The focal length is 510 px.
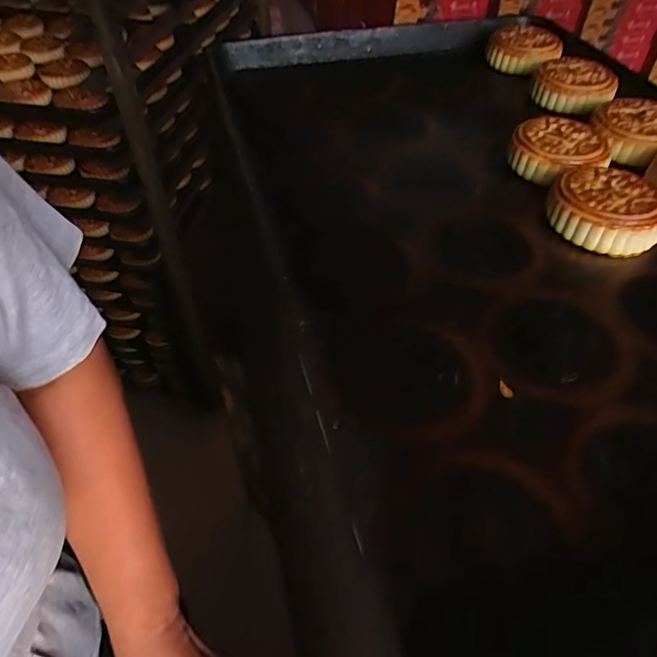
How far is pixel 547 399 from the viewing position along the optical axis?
0.273 meters

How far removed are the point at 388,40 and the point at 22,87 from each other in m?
0.608

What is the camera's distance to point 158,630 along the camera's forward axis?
33.0cm

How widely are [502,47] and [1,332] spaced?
55.3 cm

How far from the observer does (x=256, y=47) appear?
1.800 feet

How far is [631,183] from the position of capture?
365mm

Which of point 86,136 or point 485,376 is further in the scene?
point 86,136

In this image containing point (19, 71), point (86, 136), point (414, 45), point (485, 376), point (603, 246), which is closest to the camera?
point (485, 376)

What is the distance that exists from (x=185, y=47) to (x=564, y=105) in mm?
905

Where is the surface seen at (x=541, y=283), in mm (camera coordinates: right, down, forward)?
(141, -30, 336)

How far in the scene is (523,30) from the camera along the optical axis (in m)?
0.561

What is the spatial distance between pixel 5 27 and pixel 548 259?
1.202 metres

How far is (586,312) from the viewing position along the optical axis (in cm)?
32.0

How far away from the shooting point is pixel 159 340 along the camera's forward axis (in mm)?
1175

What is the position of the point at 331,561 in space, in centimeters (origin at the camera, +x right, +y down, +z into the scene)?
(0.2, 14.0, 30.5)

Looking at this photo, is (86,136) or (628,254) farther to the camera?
(86,136)

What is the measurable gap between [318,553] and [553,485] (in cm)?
14.7

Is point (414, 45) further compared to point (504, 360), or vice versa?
point (414, 45)

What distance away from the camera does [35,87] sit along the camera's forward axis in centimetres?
82.3

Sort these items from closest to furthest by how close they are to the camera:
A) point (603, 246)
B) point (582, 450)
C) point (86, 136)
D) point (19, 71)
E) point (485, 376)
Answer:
1. point (582, 450)
2. point (485, 376)
3. point (603, 246)
4. point (86, 136)
5. point (19, 71)

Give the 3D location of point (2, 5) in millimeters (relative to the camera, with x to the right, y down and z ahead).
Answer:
(-726, -719, 1133)

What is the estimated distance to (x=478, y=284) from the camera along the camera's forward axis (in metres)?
0.344

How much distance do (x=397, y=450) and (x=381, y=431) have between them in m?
0.012
